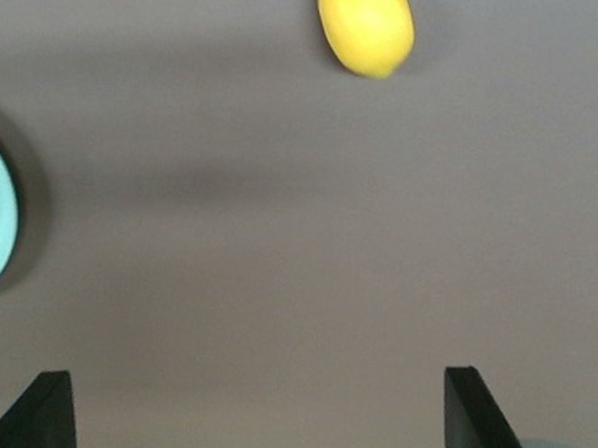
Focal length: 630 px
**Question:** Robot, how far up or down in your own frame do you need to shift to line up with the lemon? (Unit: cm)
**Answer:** 12.0 cm up

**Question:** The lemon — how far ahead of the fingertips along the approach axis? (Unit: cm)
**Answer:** 26.5 cm

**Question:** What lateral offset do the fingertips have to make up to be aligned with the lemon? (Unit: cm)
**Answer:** 5.5 cm right

